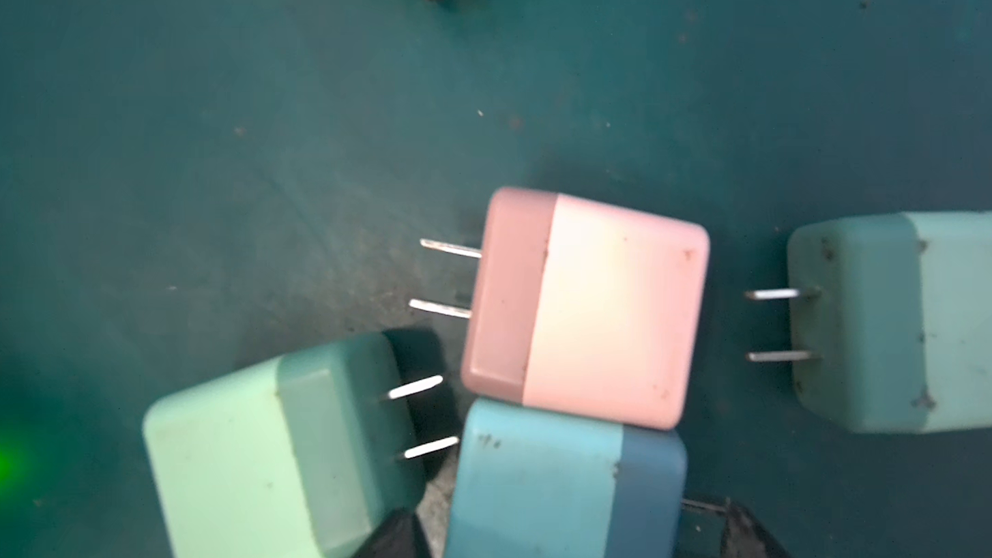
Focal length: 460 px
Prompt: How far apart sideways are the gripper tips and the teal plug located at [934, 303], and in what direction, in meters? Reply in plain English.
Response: Lining my fingers up with the teal plug located at [934, 303] takes a sideways move of 0.070 m right.

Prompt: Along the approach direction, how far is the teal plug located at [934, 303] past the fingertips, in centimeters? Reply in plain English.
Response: Depth-wise, along the approach, the teal plug located at [934, 303] lies in front of the fingers by 2.0 cm.

